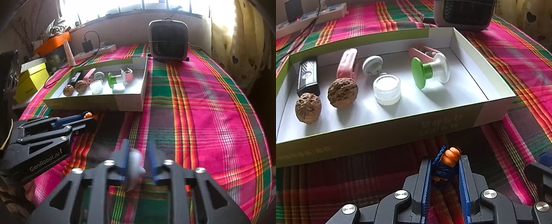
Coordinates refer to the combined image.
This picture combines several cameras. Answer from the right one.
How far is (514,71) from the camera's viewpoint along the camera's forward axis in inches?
8.60

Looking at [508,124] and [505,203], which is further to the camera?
[508,124]

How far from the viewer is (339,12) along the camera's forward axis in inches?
13.72

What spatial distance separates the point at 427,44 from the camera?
229mm

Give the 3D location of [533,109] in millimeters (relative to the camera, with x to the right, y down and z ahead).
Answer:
(141, -4, 170)

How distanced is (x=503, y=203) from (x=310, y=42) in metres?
0.37

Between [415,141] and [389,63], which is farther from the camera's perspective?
[389,63]

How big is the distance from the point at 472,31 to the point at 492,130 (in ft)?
0.77

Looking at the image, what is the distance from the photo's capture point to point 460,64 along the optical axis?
0.22m

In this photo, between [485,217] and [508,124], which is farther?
[508,124]

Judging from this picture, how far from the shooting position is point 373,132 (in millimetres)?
116

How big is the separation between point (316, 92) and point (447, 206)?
0.17m

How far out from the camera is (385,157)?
13.4cm

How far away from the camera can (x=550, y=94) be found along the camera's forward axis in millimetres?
190

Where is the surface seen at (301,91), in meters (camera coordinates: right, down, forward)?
(-0.121, -0.022, 0.155)

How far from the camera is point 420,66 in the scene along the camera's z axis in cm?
16.2

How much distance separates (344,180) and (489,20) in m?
0.34

